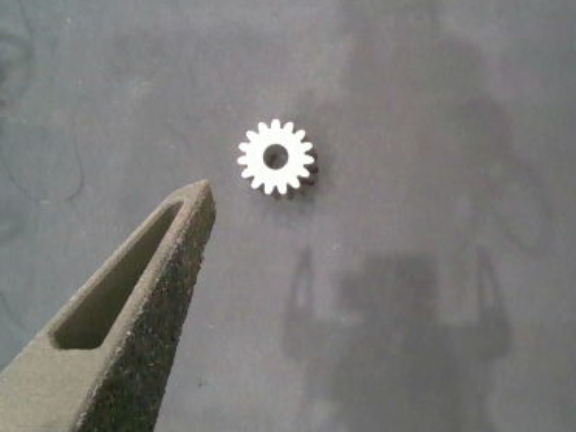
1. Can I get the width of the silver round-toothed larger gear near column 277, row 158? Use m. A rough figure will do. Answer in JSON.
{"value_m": 0.04}
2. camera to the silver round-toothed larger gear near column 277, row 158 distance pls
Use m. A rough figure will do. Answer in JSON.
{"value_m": 0.29}
